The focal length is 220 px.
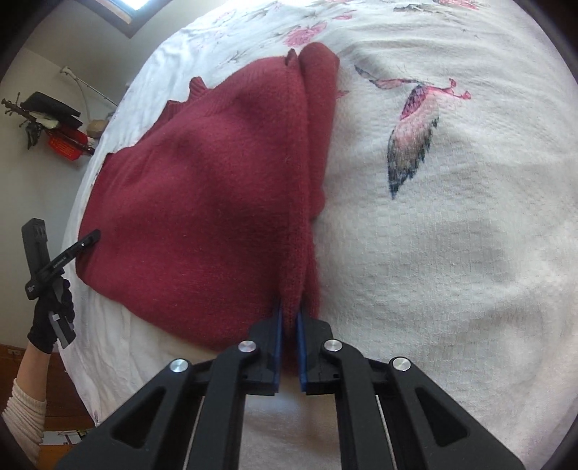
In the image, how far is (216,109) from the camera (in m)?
0.194

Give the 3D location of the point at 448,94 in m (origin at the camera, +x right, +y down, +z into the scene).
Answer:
(0.113, -0.108, 0.098)

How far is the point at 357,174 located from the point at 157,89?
0.748 meters

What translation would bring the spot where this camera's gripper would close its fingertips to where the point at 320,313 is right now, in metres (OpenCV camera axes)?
(0.015, -0.002, -0.019)

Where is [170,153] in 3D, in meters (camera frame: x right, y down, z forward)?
(-0.135, -0.106, 0.209)

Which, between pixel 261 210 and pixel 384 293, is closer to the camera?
pixel 384 293

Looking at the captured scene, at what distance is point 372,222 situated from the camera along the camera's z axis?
0.357 ft

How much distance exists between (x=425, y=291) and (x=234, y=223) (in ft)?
0.376

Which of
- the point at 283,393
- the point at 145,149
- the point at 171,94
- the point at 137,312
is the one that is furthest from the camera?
the point at 171,94

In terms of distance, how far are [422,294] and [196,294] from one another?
138mm

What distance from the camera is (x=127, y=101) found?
0.597 m

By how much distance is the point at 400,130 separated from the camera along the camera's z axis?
0.362 feet

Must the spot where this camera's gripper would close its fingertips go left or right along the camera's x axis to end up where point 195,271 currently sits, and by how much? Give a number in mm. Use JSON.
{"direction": "left", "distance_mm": 69}

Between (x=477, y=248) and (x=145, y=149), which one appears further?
(x=145, y=149)

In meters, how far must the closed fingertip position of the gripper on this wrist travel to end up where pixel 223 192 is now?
0.087

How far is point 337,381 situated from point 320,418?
5.3 cm

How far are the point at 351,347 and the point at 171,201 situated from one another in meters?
0.180

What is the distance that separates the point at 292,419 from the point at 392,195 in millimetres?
137

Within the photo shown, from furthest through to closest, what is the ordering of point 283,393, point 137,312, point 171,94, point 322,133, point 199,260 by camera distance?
point 171,94 > point 137,312 > point 199,260 > point 322,133 > point 283,393

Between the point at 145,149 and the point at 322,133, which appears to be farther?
the point at 145,149

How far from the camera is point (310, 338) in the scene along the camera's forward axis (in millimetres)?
85

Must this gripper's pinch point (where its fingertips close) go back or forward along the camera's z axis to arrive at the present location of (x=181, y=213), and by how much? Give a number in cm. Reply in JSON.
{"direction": "forward", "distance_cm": 3.6}

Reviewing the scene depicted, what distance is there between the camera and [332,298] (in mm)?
108

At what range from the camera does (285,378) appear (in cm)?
10.7

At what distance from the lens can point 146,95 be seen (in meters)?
0.512

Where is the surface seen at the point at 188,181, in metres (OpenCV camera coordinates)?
(-0.087, -0.055, 0.169)

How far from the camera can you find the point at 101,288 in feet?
0.740
